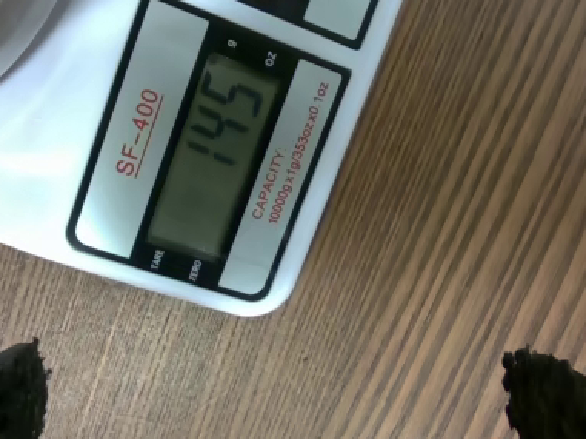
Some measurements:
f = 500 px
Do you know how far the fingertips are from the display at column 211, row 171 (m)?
0.057
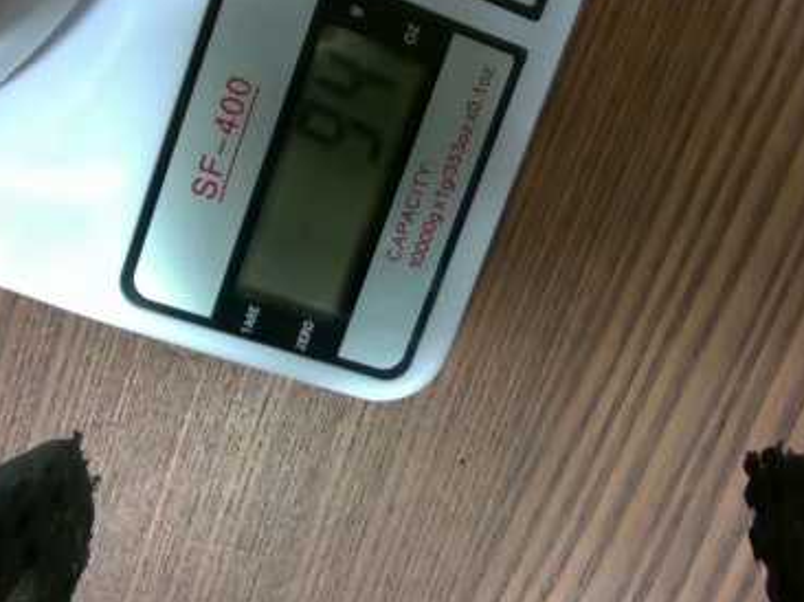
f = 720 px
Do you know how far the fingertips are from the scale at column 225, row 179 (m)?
0.066
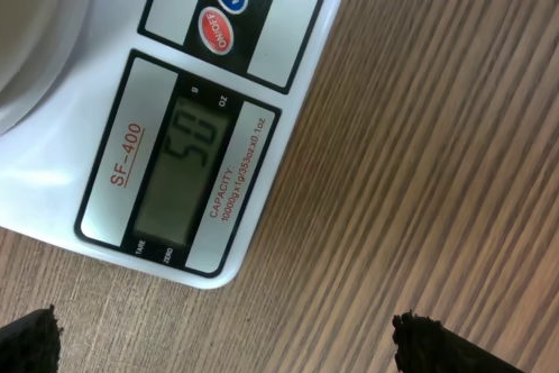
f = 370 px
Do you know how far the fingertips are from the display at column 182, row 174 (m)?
0.059
